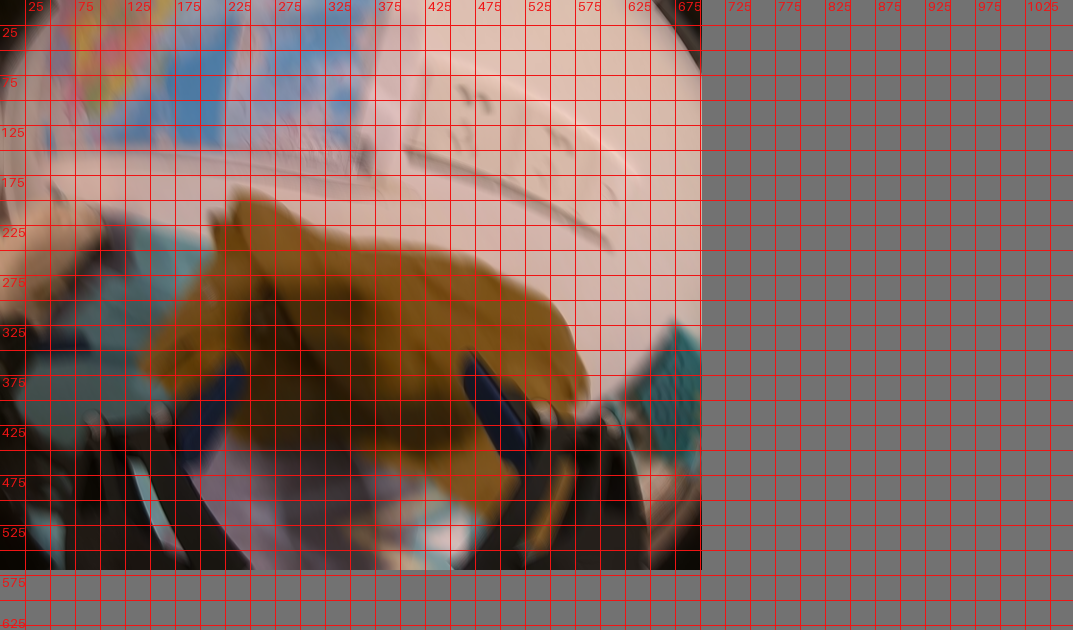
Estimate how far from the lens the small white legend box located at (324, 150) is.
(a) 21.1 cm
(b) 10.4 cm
(a)
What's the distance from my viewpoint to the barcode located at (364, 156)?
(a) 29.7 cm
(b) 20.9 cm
(b)
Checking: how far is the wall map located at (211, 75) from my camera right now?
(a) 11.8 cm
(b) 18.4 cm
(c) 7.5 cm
(b)
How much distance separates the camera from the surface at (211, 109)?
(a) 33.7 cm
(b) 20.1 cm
(b)
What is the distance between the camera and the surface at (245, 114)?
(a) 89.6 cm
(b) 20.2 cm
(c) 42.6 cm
(b)
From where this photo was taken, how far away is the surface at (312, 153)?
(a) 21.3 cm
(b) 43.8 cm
(a)
